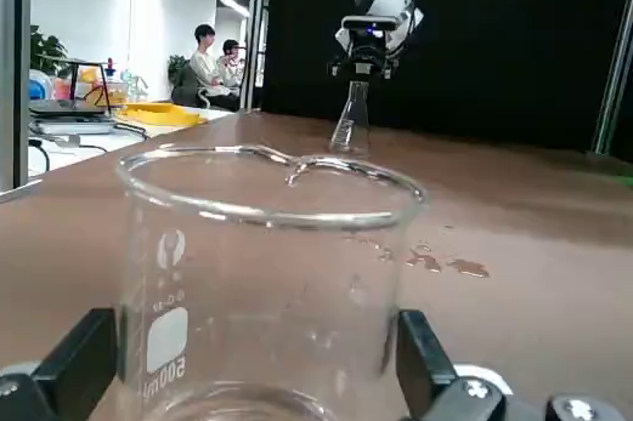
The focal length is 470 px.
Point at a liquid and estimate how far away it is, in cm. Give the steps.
Location: (225, 414)
Opposite edges: (151, 415), (331, 415)
Size in pixels = 331 - 151 = 180 px
Actual size ≈ 6.2 cm
Depth = focal length × actual size / size in pixels = 470 × 6.2 / 180 = 16.2 cm
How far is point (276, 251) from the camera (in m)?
0.150
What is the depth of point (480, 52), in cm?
148.1
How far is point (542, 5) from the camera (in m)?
1.431
